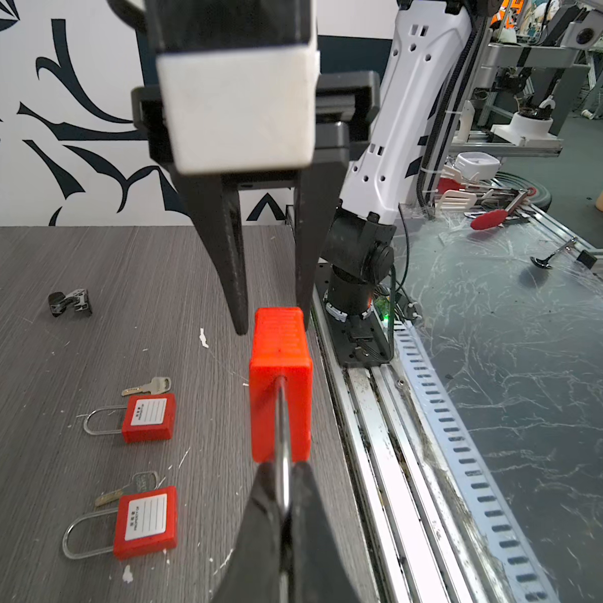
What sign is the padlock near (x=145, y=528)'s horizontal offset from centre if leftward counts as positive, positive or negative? positive
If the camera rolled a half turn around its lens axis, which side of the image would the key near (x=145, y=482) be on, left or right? right
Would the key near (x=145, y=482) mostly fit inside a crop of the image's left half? yes
